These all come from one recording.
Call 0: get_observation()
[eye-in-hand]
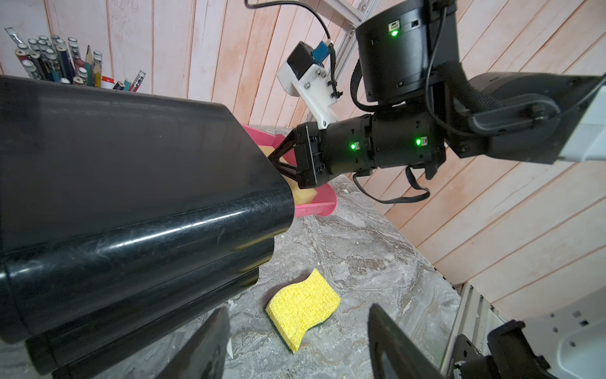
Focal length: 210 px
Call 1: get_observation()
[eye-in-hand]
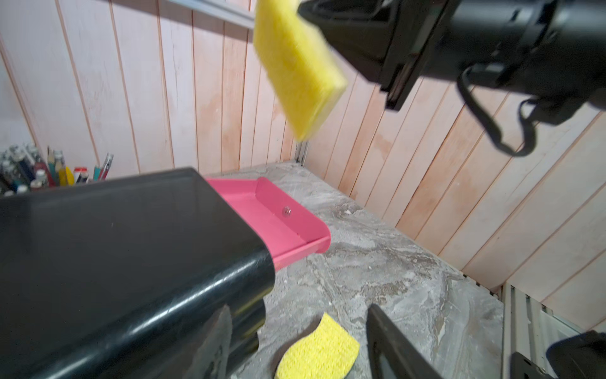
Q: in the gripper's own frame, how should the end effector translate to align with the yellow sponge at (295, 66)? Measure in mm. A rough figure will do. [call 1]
2 millimetres to the left / 97 millimetres up
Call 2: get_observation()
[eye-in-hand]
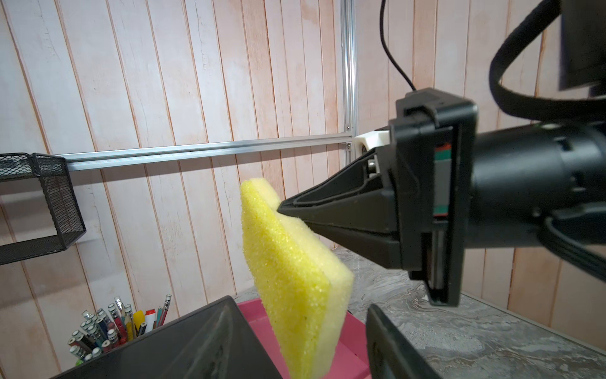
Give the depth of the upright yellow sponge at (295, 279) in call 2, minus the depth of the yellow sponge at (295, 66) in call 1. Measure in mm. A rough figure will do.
-68 millimetres
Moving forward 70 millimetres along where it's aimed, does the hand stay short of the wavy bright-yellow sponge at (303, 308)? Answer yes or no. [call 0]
Yes
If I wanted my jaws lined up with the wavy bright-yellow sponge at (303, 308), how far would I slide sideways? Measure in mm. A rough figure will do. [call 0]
9 millimetres to the right
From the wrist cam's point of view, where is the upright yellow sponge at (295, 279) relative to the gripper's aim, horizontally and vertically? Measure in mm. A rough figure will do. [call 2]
1 millimetre to the left / 8 millimetres up
